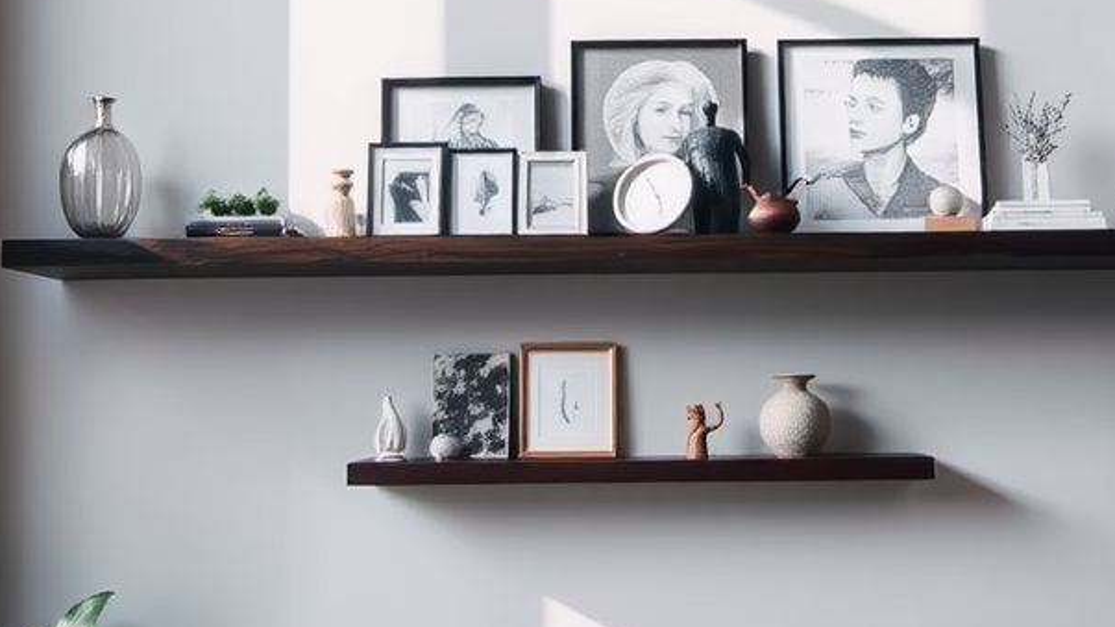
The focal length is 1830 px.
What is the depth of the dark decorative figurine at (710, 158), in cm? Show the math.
Edges: (709, 99), (730, 234)
Actual span: about 38.7 cm
Span in pixels = sqrt((730 - 709)^2 + (234 - 99)^2) = 137 px
Distance from the camera = focal length * actual span / span in pixels = 1830 * 38.7 / 137 = 516.9 cm
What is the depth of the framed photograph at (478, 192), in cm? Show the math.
Edges: (481, 148), (481, 236)
Actual span: about 25.9 cm
Span in pixels = 236 - 148 = 88 px
Distance from the camera = focal length * actual span / span in pixels = 1830 * 25.9 / 88 = 538.6 cm
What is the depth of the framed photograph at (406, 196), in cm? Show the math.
Edges: (406, 144), (406, 237)
Actual span: about 27.1 cm
Span in pixels = 237 - 144 = 93 px
Distance from the camera = focal length * actual span / span in pixels = 1830 * 27.1 / 93 = 533.3 cm
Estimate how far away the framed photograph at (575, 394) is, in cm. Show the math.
Edges: (569, 343), (569, 459)
Actual span: about 33.5 cm
Span in pixels = 459 - 343 = 116 px
Distance from the camera = focal length * actual span / span in pixels = 1830 * 33.5 / 116 = 528.5 cm
